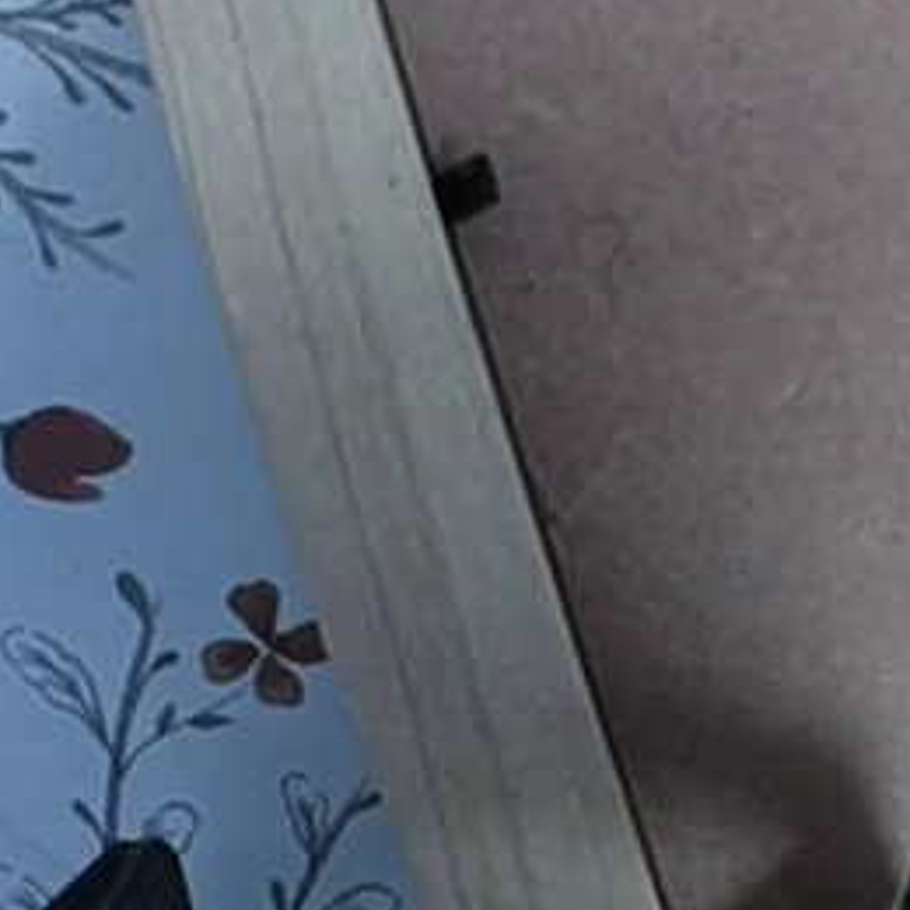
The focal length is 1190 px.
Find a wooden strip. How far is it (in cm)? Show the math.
Pixel: (281, 85)
Edge pixels: (243, 366), (464, 297)
Size in the image = sqrt((464 - 243)^2 + (366 - 297)^2) = 232 px
Actual size: about 1.8 cm
Depth = focal length * actual size / size in the image = 1190 * 1.8 / 232 = 9.2 cm
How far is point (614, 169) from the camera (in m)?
0.105
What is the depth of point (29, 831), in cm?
10.0
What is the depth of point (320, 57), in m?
0.092
